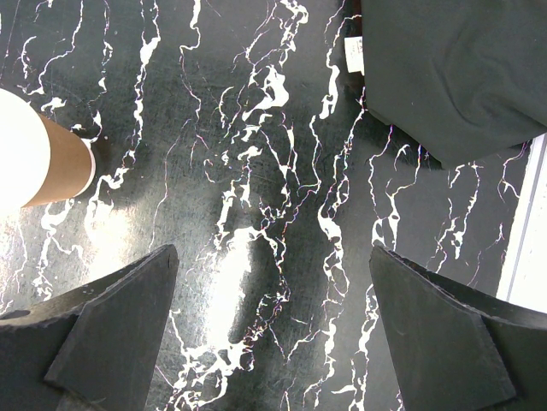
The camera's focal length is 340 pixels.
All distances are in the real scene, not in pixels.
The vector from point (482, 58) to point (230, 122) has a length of 22.0 centimetres.
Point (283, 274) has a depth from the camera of 32.2 centimetres.
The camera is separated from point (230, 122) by 31.8 centimetres.
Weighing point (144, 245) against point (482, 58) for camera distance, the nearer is point (482, 58).
